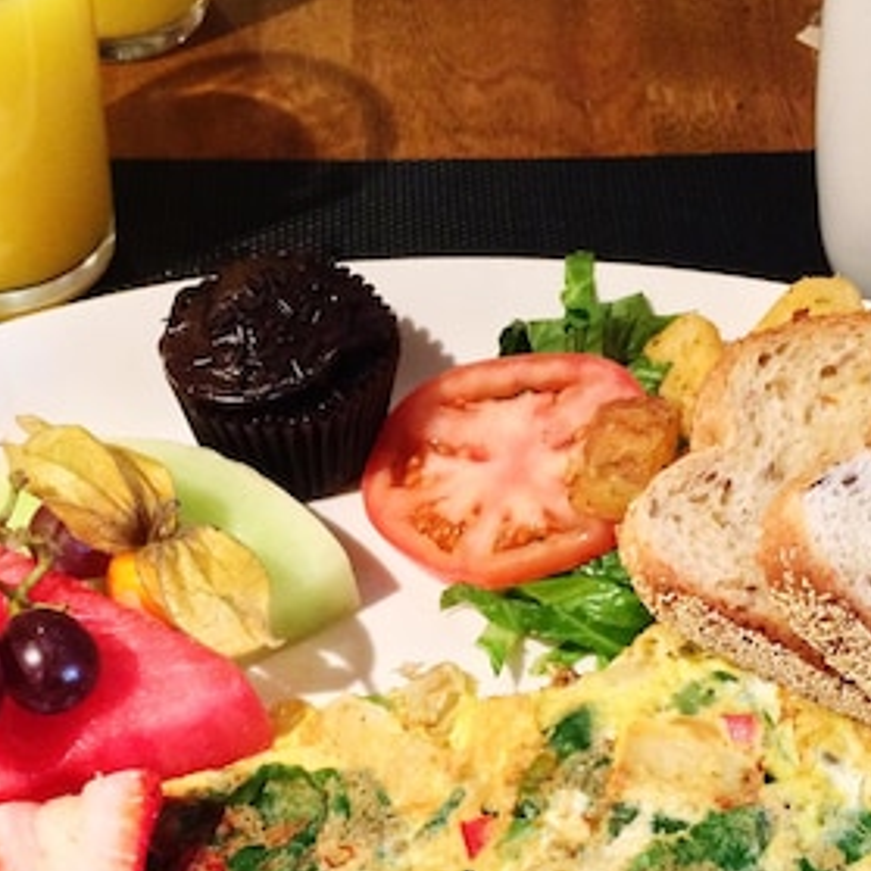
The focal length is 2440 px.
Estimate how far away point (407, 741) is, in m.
0.452
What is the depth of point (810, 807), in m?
0.428
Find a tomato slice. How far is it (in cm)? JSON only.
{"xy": [491, 466], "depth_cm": 50.4}
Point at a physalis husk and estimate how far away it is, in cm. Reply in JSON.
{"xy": [148, 535], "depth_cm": 47.2}
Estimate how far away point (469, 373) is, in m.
0.518
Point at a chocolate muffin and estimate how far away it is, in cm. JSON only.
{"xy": [285, 366], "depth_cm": 49.0}
